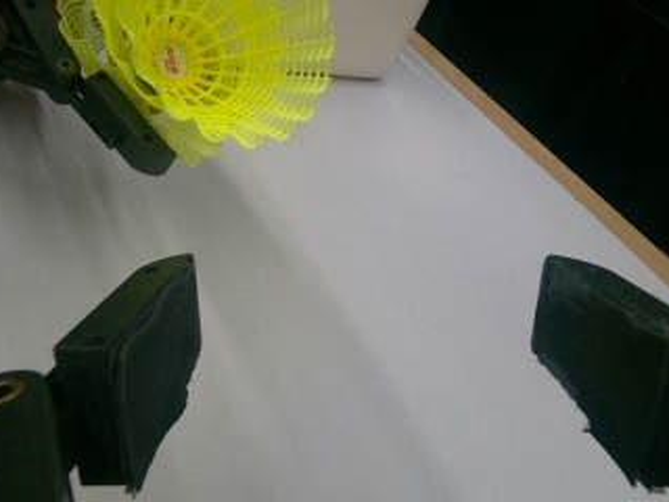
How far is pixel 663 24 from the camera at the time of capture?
950 millimetres

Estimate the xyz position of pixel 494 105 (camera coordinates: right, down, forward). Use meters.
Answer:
(0.197, -0.179, 0.562)

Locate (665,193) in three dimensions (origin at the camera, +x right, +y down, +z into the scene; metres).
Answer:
(1.023, -0.177, 1.410)

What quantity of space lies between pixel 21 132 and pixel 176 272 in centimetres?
22.0

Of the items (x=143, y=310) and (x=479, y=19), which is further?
(x=479, y=19)

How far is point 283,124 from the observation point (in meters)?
0.174

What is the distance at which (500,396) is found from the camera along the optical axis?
24.2 cm

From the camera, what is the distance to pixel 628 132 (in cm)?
137.1

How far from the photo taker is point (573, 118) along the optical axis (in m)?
1.410

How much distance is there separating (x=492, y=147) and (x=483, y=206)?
10.6 cm

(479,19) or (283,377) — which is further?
(479,19)

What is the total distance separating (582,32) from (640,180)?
1.624 ft

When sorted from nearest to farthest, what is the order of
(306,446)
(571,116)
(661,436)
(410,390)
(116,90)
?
(661,436) < (116,90) < (306,446) < (410,390) < (571,116)

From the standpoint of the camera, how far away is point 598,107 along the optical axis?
1.365 metres

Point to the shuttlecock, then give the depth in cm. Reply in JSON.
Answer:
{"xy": [199, 63], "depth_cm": 17.7}

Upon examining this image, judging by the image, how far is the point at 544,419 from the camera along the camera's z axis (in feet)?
0.795

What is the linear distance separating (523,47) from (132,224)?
4.827 feet

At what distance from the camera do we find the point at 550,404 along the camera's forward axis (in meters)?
0.251
